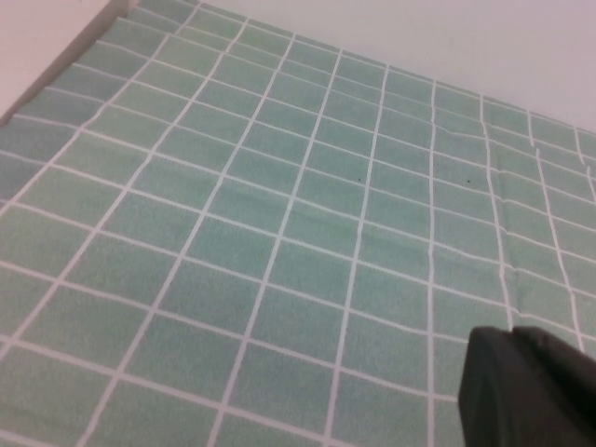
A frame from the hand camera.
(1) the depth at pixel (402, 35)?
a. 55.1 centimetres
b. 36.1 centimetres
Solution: a. 55.1 centimetres
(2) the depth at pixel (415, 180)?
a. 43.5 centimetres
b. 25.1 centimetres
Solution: a. 43.5 centimetres
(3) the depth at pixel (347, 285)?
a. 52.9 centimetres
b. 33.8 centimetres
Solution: b. 33.8 centimetres
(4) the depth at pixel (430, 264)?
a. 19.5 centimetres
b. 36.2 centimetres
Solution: b. 36.2 centimetres
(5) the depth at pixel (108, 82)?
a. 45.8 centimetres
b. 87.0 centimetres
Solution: a. 45.8 centimetres
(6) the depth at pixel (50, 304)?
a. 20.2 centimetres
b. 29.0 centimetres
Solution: b. 29.0 centimetres
